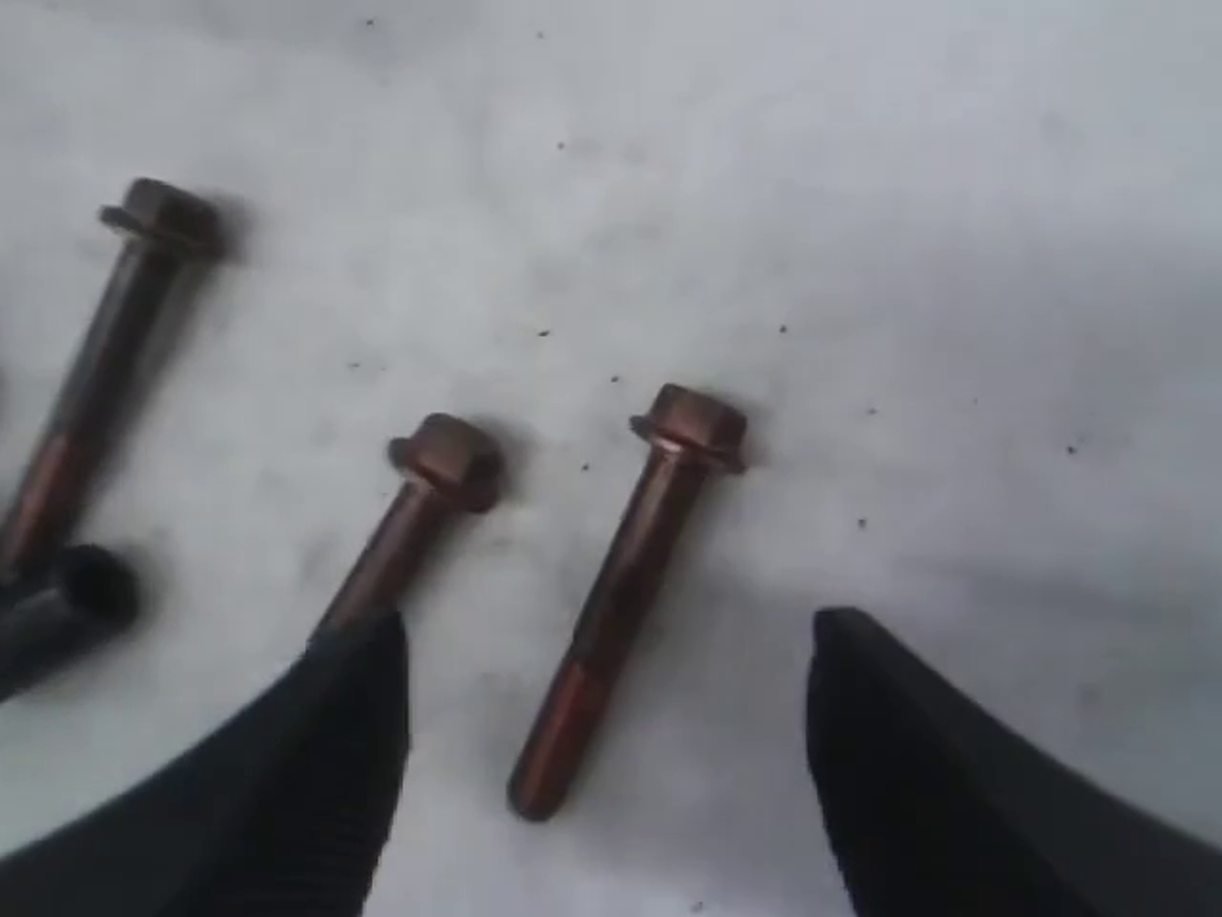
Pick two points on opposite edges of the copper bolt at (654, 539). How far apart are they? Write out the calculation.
True span ≈ 7.0 cm
Endpoints: (575, 776), (704, 394)
Apparent span = √((704 − 575)² + (776 − 394)²) = 403 px
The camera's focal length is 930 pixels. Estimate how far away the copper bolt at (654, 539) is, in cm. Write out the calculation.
Depth = focal length × true span ÷ apparent span = 930 × 7.0 ÷ 403 = 16.2 cm
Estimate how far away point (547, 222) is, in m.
0.168
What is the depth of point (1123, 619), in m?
0.151
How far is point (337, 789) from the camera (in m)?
0.091
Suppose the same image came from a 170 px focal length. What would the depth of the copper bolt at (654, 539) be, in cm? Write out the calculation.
Depth = focal length × true span ÷ apparent span = 170 × 7.0 ÷ 403 = 3.0 cm
